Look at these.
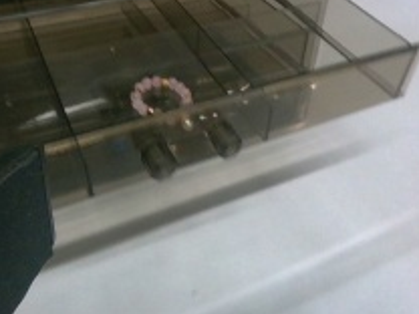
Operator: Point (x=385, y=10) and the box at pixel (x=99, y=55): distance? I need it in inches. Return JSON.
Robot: {"result_in": 13.2}
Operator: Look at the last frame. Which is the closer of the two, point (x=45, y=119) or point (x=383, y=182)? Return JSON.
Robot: {"result": "point (x=45, y=119)"}
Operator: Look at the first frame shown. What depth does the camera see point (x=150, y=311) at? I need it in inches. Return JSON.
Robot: {"result_in": 7.8}
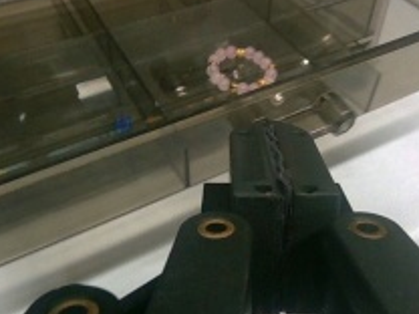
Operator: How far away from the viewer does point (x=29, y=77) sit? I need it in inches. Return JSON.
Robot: {"result_in": 6.5}
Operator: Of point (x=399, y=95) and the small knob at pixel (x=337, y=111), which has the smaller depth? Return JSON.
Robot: {"result": "small knob at pixel (x=337, y=111)"}
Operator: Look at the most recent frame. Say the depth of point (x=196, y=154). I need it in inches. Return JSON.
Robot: {"result_in": 4.4}
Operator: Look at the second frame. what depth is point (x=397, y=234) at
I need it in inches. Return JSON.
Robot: {"result_in": 2.8}
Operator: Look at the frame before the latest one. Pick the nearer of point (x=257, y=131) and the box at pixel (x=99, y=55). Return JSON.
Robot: {"result": "point (x=257, y=131)"}
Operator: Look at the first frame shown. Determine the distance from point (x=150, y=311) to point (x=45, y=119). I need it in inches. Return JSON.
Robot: {"result_in": 3.9}
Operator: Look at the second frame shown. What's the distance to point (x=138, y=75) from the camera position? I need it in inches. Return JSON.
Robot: {"result_in": 7.0}
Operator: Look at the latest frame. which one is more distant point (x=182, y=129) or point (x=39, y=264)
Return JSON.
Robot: {"result": "point (x=39, y=264)"}
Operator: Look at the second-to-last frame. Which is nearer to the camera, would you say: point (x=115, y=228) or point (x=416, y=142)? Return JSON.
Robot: {"result": "point (x=115, y=228)"}
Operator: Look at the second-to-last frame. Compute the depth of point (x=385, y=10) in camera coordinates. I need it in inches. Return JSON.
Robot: {"result_in": 16.8}
